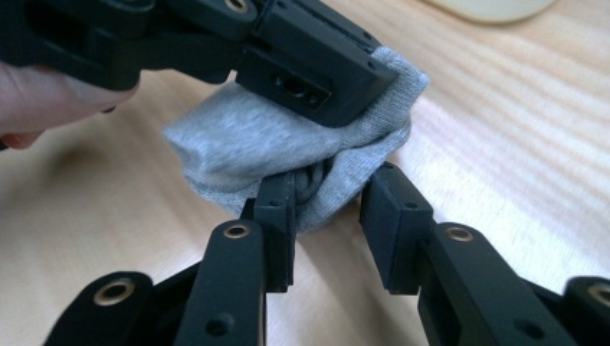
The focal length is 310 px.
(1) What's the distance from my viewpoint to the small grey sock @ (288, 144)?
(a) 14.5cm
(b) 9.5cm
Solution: (b)
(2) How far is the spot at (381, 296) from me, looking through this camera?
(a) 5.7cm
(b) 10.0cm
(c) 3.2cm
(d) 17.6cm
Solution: (b)
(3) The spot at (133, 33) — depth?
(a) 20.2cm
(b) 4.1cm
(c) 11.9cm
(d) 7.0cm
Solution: (d)
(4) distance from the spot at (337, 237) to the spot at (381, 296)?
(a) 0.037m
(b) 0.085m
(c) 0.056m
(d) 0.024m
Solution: (d)
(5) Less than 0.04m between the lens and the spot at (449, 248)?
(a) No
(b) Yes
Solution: (a)
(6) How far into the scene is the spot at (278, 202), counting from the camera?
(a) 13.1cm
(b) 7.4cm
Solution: (b)
